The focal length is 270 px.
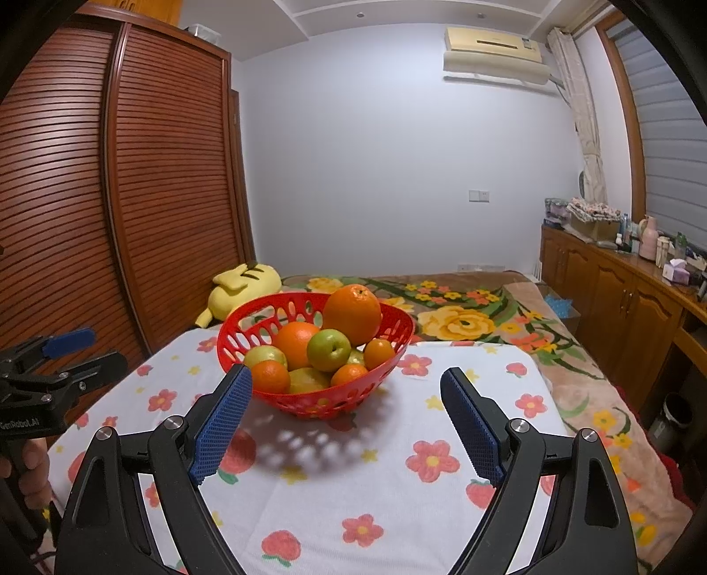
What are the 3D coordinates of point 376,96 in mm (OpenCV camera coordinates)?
(236, -1538, 1716)

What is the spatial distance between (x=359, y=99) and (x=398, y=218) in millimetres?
1039

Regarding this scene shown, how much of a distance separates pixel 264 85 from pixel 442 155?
5.428ft

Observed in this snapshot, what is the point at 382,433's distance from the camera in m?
0.28

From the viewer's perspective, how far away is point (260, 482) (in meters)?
0.22

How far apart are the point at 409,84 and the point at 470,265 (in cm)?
157.0

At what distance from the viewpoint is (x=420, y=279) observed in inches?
57.95

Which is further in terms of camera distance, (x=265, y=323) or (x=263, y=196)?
(x=263, y=196)

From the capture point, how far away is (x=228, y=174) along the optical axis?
119.0 cm

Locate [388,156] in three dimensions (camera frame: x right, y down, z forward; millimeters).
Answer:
(326, -1056, 1910)

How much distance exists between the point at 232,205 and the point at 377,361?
1.26m

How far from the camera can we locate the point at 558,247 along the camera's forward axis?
155.9 centimetres

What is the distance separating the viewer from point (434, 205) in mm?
1989

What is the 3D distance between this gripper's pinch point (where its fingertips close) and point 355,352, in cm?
21.7

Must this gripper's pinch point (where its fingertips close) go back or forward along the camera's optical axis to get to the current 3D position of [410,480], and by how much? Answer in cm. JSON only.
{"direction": "forward", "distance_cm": 8.8}

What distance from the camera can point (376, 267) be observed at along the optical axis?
7.516 ft

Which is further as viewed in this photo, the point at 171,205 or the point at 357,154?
the point at 357,154

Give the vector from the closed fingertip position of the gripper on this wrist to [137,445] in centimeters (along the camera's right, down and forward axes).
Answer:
(-7.0, 1.4, -7.0)

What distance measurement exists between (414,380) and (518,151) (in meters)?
2.20

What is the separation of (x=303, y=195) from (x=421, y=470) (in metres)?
2.22

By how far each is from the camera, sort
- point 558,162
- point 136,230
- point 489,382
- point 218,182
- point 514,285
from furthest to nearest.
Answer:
point 558,162
point 514,285
point 218,182
point 136,230
point 489,382

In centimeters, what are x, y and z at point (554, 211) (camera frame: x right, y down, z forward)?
(161.8, -63.6, 158.8)

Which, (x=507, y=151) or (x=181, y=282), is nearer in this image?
(x=181, y=282)

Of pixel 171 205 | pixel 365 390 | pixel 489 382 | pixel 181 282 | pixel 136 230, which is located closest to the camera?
pixel 365 390

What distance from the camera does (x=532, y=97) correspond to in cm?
138.9

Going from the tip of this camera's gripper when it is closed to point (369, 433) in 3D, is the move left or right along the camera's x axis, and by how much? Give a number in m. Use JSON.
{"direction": "right", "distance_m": 0.026}

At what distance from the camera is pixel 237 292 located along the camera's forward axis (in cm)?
107.4
